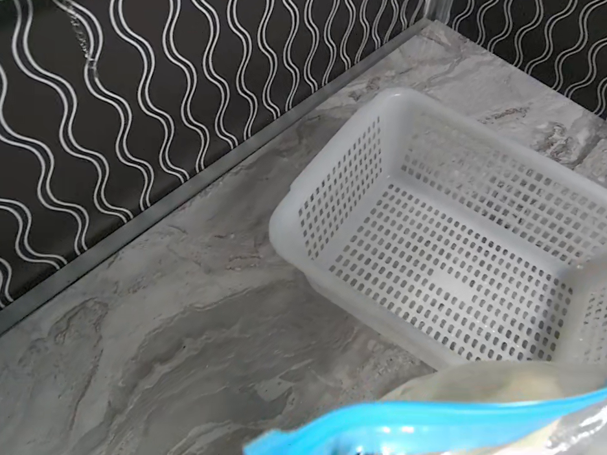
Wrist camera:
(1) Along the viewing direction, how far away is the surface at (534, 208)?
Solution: 0.468 m
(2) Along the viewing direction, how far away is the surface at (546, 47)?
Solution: 0.728 m
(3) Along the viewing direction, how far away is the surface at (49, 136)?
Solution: 0.428 m
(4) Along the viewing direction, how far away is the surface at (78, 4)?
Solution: 0.389 m
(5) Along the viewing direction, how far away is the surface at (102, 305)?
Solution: 0.461 m
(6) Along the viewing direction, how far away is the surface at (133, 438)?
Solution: 0.391 m
